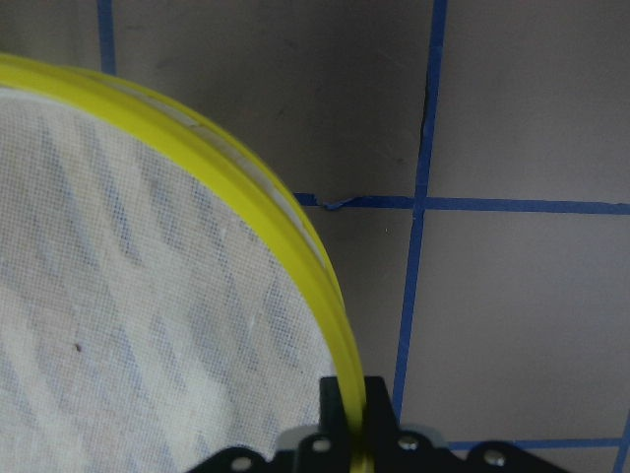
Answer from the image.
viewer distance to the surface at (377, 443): 5 inches
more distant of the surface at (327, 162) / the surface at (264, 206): the surface at (327, 162)
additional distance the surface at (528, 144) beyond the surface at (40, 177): 8 inches
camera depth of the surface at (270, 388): 7 inches
